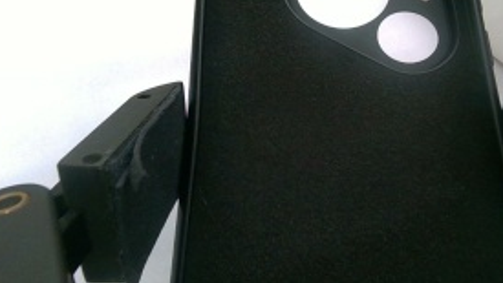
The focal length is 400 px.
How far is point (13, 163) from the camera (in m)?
0.17
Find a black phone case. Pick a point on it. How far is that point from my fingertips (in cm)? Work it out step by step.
Where the fingertips would meet: at (337, 107), depth ~ 11.2 cm
Black phone case: at (353, 218), depth ~ 8.0 cm
Ahead = object depth - fingertip depth = 8.0 - 11.2 = -3.2 cm
Right of the fingertips ~ 0.1 cm
Down from the fingertips ~ 2.2 cm
Distance = sqrt(ahead**2 + right**2 + down**2) = sqrt((-3.2)**2 + 0.1**2 + 2.2**2) = 3.9 cm
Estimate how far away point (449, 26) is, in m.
0.10
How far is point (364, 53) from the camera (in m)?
0.10
